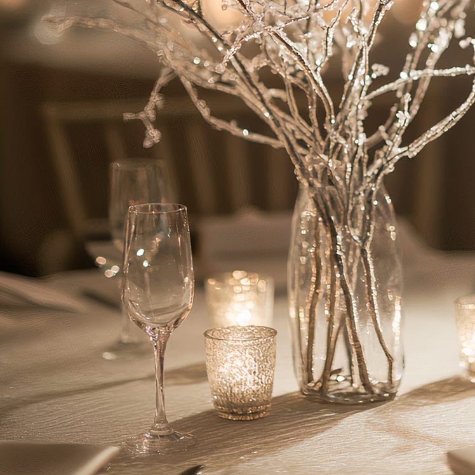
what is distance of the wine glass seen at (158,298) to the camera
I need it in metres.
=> Its depth is about 1.31 m.
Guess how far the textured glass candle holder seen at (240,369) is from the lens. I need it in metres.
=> The camera is 1.35 m from the textured glass candle holder seen at (240,369).
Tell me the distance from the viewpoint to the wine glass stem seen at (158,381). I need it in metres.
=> 1.32 m.
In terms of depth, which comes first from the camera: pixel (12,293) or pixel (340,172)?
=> Pretty sure it's pixel (340,172).
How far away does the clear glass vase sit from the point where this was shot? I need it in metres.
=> I'd estimate 1.41 m.
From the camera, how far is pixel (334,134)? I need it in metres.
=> Looks like 1.40 m.
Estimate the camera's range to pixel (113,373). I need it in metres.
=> Close to 1.48 m.
